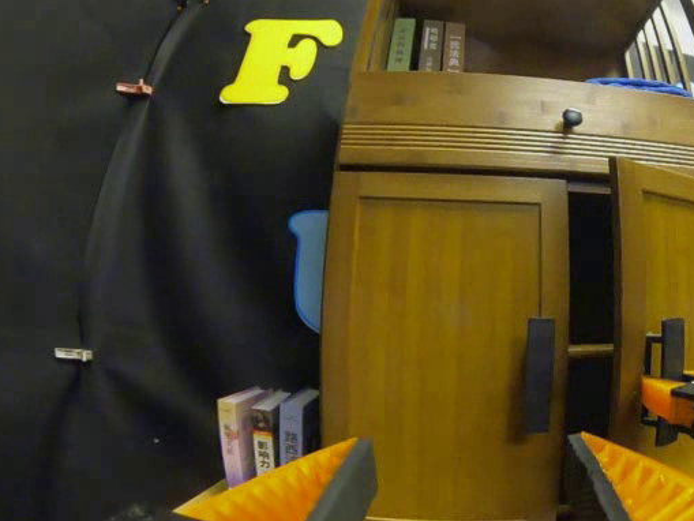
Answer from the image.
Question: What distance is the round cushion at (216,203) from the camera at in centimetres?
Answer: No round cushion visible.

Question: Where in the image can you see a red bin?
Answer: Can't see any red bin.

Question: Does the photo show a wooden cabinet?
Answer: Yes.

